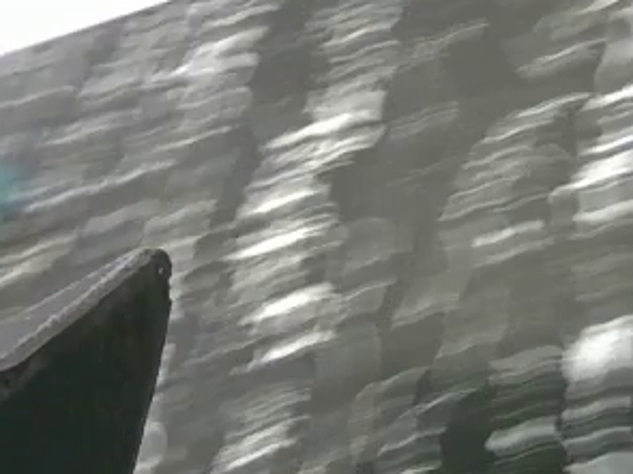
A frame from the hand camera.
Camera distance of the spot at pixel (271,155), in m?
0.574 m
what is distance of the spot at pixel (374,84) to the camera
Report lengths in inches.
21.3 in
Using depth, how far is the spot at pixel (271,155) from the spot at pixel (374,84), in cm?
8.7 cm
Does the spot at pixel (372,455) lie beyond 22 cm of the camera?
yes
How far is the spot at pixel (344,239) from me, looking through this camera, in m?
0.490 m
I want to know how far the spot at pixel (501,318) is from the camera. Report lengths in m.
0.397 m
